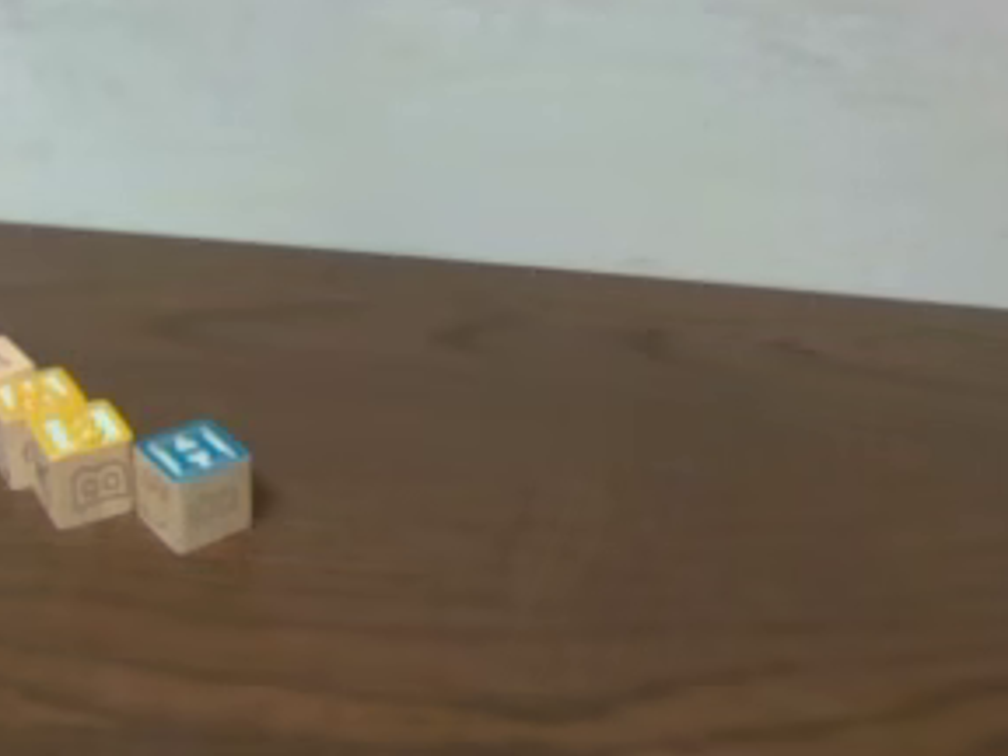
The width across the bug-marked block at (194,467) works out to 4 centimetres.
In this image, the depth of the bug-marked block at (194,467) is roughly 38 centimetres.
